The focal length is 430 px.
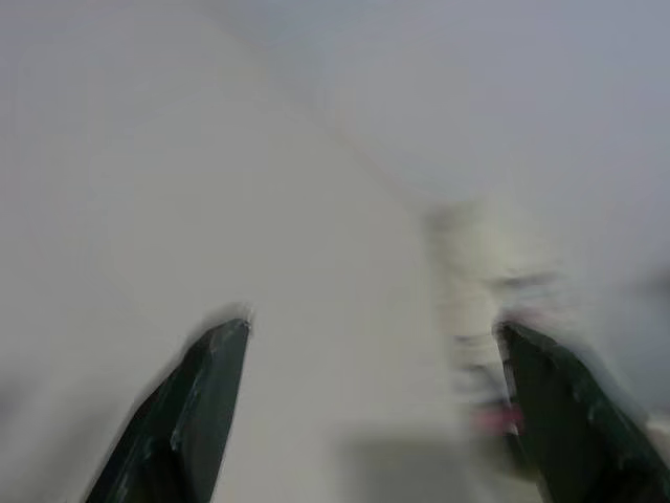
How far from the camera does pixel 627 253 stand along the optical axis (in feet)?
2.96

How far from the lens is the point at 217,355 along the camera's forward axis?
0.275 ft

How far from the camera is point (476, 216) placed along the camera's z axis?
913 millimetres

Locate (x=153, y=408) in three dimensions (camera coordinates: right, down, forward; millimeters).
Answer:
(-30, 26, 70)

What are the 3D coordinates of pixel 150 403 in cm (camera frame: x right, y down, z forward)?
(-3.1, 2.5, 7.1)

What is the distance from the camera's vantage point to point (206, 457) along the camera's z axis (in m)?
0.08

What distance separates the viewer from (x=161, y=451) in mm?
64

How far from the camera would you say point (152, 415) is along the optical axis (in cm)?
6.9

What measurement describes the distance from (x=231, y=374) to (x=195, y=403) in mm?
22

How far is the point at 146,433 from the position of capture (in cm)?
6.6

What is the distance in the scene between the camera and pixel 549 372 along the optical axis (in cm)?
8.2

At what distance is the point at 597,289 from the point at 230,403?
104.8cm

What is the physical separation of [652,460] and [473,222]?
0.89 metres

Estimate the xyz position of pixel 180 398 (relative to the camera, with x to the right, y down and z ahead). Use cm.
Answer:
(-2.6, 2.5, 7.2)

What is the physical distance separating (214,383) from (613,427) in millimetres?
68

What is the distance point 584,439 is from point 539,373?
0.02 metres

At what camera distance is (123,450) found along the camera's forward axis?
64 millimetres
